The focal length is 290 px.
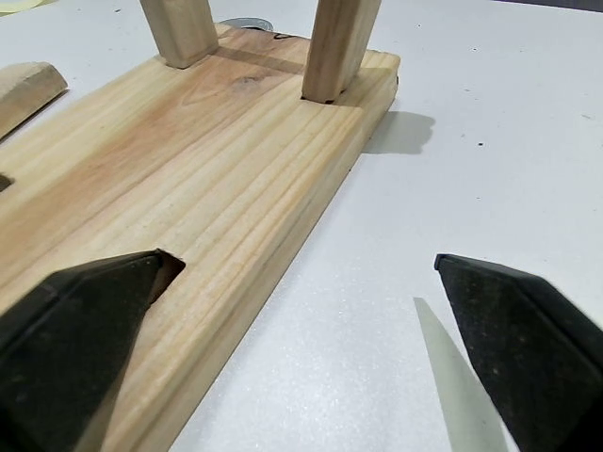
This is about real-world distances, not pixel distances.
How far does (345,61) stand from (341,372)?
13.4cm

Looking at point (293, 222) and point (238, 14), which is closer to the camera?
point (293, 222)

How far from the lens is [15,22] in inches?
12.62

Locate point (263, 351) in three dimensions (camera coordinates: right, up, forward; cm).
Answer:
(-1.2, -3.7, 9.7)

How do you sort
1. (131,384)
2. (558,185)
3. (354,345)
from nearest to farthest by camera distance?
(131,384) → (354,345) → (558,185)

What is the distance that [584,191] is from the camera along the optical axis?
0.135m

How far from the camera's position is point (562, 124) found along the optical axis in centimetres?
16.6

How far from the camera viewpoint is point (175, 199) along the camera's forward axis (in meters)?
0.114

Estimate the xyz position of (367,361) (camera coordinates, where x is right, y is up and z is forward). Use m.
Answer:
(0.023, -0.039, 0.095)

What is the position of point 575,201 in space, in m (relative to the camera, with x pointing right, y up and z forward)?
(0.128, 0.019, 0.132)

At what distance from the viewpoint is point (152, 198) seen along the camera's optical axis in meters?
0.115

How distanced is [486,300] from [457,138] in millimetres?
121

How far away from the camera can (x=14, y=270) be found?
0.098m

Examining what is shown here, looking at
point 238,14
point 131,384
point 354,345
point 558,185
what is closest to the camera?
point 131,384

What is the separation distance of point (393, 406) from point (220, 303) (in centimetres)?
6.1

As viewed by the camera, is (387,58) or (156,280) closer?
(156,280)

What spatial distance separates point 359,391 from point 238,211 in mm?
74

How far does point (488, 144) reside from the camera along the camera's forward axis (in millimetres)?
157

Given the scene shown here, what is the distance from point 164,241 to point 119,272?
1.12 inches

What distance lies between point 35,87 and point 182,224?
183mm

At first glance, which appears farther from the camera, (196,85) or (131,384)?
(196,85)

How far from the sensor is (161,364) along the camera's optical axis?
0.078 m

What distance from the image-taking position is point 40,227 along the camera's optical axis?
0.109m
